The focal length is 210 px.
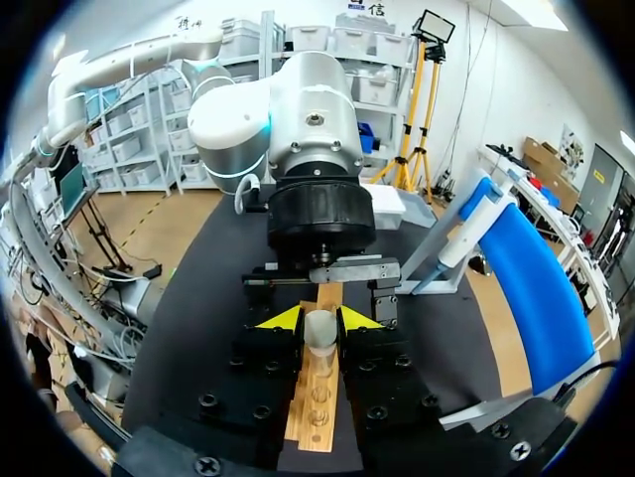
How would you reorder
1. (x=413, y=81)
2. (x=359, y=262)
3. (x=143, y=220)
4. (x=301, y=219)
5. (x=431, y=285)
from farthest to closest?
1. (x=143, y=220)
2. (x=413, y=81)
3. (x=431, y=285)
4. (x=359, y=262)
5. (x=301, y=219)

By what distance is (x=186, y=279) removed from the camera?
15.04 inches

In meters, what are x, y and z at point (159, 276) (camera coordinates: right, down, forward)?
(-1.240, 0.340, 1.216)

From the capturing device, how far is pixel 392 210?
499 millimetres

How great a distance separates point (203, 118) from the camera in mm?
177

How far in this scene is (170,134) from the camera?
1569 mm

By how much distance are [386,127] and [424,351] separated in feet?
7.219

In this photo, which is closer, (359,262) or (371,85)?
(359,262)

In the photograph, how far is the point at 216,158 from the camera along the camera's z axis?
0.224 meters

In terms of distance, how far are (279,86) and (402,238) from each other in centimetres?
44.7

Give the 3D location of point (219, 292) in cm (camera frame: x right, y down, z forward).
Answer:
(-20.4, 12.1, 37.1)

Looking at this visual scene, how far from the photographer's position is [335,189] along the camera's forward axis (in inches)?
4.26

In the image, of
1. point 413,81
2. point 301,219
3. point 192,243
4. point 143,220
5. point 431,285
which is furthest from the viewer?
point 143,220

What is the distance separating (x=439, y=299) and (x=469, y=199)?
0.770 feet

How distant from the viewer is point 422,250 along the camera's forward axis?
0.317m

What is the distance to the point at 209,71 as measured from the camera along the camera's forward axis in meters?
0.299

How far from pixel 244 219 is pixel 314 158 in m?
0.435

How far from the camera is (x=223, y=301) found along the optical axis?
0.356m

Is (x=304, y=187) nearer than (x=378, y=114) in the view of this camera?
Yes

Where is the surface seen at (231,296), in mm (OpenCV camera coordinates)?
(-175, 125, 366)

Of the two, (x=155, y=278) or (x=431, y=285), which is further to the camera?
(x=155, y=278)

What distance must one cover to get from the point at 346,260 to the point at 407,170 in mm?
1675

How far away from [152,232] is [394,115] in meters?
2.702
